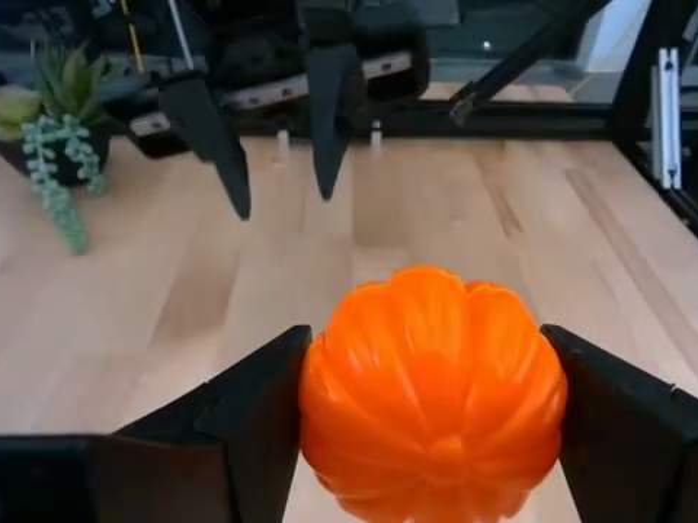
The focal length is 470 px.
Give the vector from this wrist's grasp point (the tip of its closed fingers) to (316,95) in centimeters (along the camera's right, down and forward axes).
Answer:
(-3.5, -10.9, 14.5)

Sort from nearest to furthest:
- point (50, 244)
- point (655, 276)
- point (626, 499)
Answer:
point (626, 499) → point (655, 276) → point (50, 244)

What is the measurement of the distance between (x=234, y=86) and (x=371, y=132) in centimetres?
28.6

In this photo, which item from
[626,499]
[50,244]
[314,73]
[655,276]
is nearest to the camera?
[626,499]

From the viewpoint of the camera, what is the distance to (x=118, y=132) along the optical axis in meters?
0.55

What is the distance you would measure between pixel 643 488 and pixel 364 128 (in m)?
0.52

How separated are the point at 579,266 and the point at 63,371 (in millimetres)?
391

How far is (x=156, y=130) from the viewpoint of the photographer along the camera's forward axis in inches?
11.59

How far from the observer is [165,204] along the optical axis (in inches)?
17.83

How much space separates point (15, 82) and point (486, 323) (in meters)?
3.33

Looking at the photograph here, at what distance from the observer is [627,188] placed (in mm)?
479

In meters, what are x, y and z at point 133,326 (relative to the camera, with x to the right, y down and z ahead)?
(-0.151, 0.046, 0.342)

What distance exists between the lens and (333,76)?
0.829 ft

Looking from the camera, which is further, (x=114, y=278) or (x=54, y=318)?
(x=114, y=278)

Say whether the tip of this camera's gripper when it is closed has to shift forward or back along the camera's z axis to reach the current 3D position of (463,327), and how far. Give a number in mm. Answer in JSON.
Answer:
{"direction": "back", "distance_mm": 30}

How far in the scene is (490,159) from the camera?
1.710 feet

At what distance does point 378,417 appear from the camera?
75 millimetres

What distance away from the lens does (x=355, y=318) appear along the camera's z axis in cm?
8.4

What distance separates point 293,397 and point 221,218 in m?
0.37

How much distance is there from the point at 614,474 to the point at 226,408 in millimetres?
60

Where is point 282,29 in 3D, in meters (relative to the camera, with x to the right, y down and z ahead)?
(-0.036, -0.129, 0.266)

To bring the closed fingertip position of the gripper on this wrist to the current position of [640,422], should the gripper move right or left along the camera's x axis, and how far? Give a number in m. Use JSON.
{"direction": "right", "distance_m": 0.023}

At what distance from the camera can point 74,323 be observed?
1.129 feet

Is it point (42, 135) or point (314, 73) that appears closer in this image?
point (314, 73)

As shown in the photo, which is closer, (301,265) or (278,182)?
(301,265)

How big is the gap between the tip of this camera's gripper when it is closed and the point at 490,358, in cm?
3.4

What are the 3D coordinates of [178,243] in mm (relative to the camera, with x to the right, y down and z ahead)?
(-144, -15, 410)
